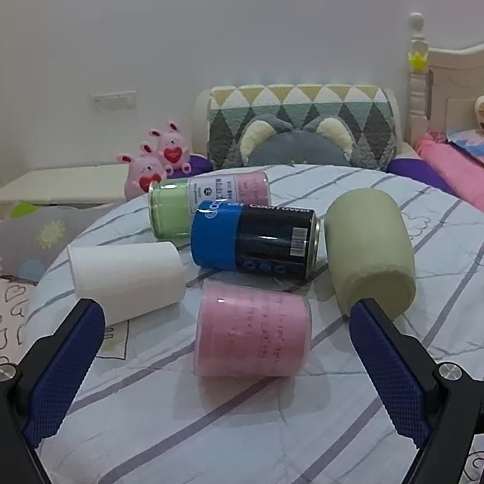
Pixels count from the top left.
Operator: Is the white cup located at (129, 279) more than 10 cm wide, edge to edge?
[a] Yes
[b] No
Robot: b
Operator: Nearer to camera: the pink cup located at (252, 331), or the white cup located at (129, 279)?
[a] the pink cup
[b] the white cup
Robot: a
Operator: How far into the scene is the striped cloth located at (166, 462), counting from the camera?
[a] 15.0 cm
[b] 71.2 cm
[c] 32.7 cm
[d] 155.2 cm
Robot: a
